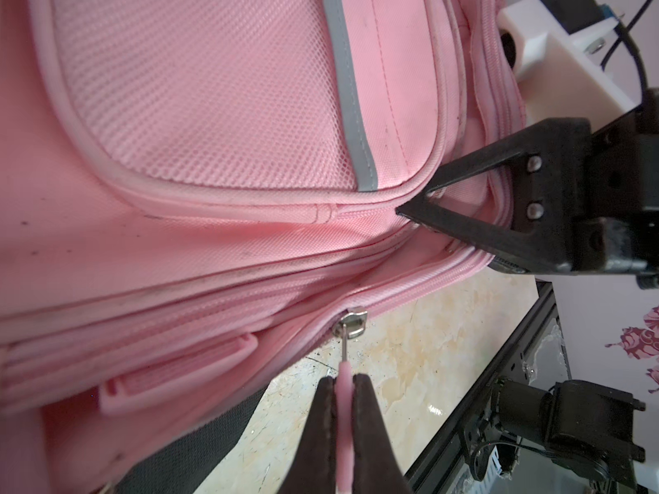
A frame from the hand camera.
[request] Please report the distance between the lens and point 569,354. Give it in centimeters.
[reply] about 58.6 cm
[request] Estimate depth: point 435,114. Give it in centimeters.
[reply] about 13.2 cm
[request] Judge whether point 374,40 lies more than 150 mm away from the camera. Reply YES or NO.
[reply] NO
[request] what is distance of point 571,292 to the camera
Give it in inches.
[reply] about 21.8 in
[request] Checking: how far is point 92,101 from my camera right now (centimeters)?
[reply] about 6.6 cm
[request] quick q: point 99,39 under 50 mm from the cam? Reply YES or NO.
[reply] NO
